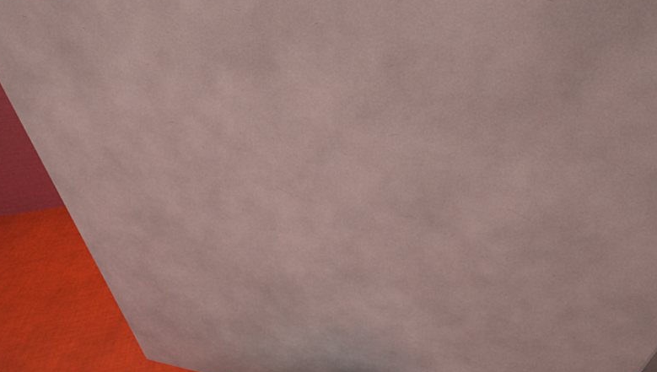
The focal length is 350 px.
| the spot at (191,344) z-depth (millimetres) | 410 |
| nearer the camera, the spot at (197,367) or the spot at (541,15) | spot at (541,15) |
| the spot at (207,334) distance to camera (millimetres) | 389 |
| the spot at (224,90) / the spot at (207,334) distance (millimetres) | 287 |
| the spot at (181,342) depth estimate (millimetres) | 414 |
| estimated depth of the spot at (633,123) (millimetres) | 182 |
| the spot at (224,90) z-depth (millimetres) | 227 |
